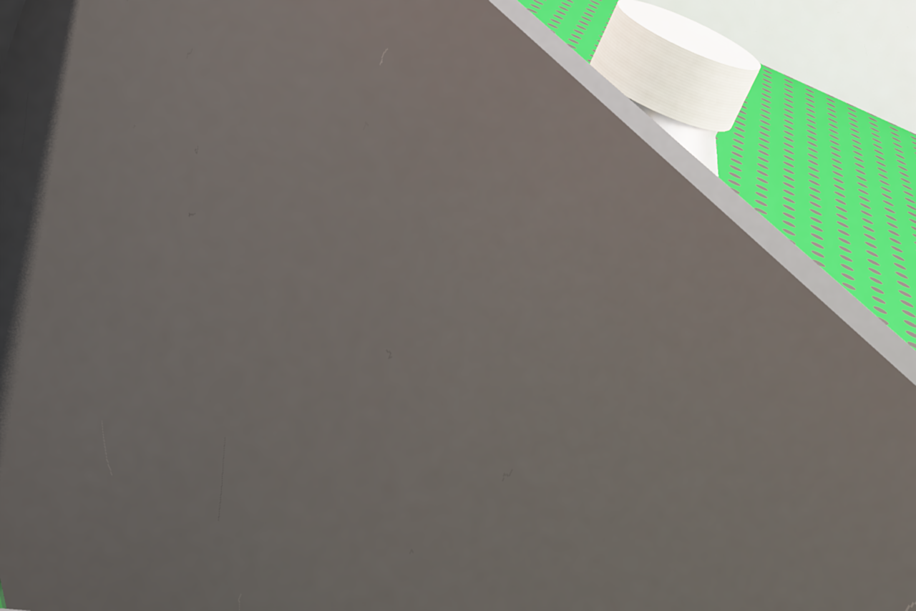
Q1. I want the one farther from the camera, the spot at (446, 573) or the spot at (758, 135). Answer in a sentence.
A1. The spot at (758, 135) is farther.

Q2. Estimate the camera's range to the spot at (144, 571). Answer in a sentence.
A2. The spot at (144, 571) sits about 29.4 cm away.

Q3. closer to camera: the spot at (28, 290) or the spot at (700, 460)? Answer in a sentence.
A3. The spot at (700, 460) is in front.

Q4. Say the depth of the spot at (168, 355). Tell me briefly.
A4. About 30.0 cm from the camera.

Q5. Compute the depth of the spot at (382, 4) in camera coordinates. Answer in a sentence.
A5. It's about 26.1 cm away.

